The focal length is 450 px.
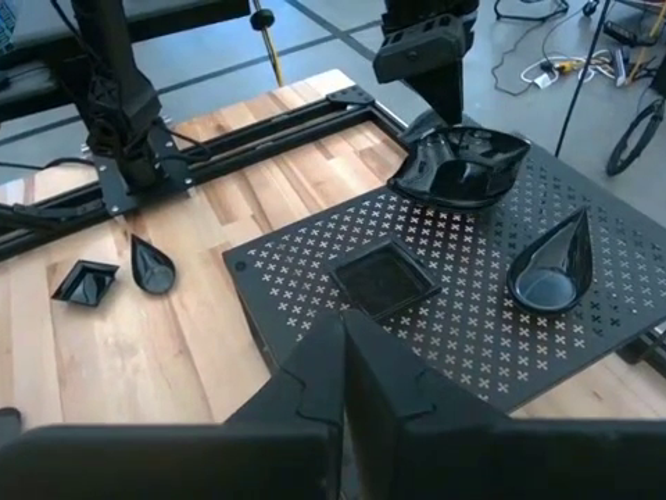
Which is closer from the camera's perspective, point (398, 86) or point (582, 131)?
point (582, 131)

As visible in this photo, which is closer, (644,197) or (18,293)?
(18,293)

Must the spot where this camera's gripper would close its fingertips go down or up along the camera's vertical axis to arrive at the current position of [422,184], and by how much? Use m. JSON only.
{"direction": "up", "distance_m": 0.074}

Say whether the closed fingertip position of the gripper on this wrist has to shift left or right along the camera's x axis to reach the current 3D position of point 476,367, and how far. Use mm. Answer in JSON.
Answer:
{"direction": "right", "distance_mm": 91}

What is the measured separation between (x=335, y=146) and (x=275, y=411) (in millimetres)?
664

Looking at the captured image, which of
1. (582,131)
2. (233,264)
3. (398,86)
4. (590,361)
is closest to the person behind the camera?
(590,361)

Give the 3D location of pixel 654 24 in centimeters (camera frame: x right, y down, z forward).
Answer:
(157.4, -110.9, 232.3)

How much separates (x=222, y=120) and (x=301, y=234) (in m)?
0.459

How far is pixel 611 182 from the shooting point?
1.859 metres

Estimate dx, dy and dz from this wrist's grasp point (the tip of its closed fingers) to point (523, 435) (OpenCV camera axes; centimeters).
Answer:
(1.3, -0.4, -7.1)

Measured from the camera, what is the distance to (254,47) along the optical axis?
288.7 cm

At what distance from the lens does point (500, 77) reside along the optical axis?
2461 millimetres

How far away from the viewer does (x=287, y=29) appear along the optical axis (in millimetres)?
3063

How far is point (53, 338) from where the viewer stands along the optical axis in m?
0.490

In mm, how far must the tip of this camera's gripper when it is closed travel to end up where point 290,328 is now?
224

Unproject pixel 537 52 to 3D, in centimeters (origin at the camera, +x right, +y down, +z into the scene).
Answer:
(114.4, -111.1, 260.7)

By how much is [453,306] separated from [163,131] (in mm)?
572

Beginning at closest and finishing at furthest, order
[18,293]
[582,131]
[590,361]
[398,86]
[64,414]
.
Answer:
1. [590,361]
2. [64,414]
3. [18,293]
4. [582,131]
5. [398,86]

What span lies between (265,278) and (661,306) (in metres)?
0.284

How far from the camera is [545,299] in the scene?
0.321 m

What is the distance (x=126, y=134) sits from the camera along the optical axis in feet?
1.776

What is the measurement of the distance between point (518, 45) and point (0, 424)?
2980 mm

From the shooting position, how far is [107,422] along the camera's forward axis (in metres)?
0.424

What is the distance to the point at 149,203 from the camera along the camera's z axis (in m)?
0.613

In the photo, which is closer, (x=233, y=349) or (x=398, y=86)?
(x=233, y=349)

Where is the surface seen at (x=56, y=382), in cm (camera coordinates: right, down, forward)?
(-29.3, 14.0, 45.3)

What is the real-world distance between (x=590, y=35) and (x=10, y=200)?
3.058 m
